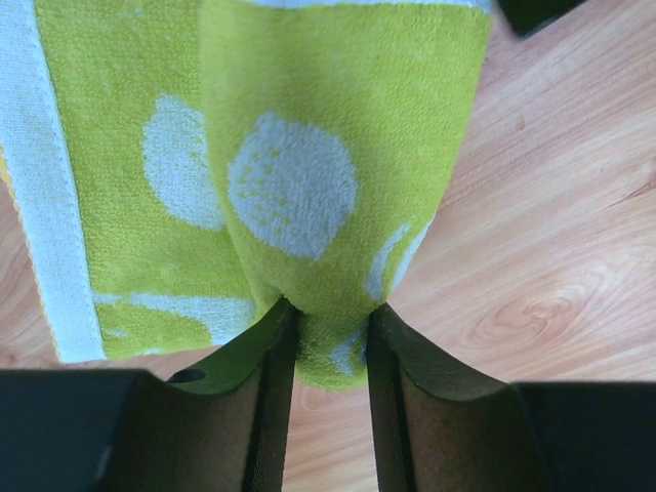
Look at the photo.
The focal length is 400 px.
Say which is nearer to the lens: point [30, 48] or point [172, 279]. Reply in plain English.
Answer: Comparing how far point [30, 48] and point [172, 279] are from the camera, the nearer is point [30, 48].
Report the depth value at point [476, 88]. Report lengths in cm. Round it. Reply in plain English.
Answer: Point [476, 88] lies at roughly 11 cm from the camera.
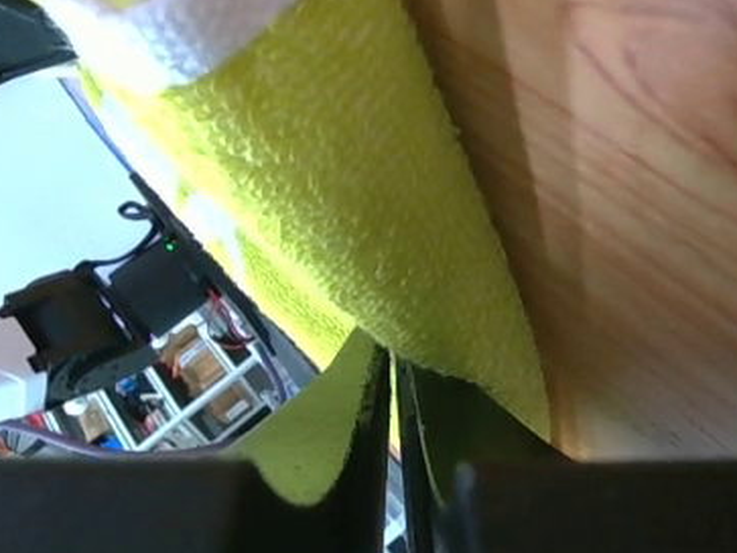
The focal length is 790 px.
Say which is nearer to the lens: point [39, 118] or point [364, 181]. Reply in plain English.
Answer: Comparing how far point [39, 118] and point [364, 181] are from the camera, the nearer is point [364, 181].
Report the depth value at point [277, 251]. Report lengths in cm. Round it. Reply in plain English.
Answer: Point [277, 251] lies at roughly 9 cm from the camera.
